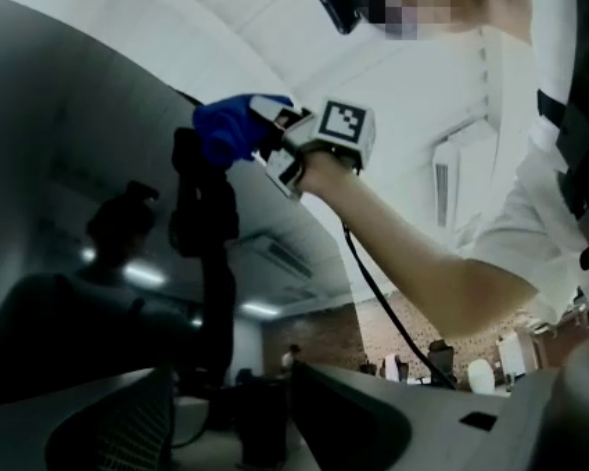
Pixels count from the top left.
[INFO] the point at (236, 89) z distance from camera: 133 centimeters
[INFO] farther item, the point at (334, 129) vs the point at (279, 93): the point at (279, 93)
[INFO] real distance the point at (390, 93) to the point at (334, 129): 187 centimeters
